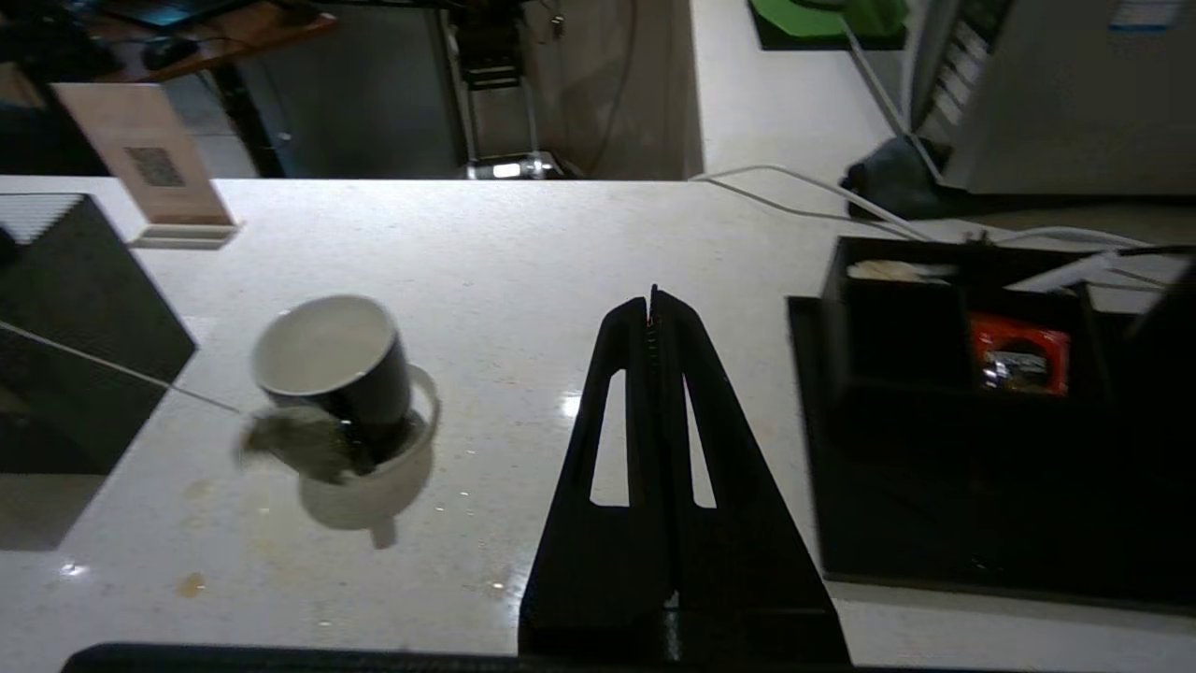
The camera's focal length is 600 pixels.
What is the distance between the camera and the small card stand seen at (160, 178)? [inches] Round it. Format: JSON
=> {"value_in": 24}
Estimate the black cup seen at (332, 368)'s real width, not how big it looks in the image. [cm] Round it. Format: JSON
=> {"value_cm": 10}
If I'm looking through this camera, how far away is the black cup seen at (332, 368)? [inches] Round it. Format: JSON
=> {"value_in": 14}
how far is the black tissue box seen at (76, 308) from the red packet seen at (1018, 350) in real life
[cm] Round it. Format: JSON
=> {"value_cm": 64}
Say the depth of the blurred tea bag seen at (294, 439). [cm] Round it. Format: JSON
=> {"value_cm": 38}
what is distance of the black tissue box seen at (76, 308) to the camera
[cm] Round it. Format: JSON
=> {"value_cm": 41}
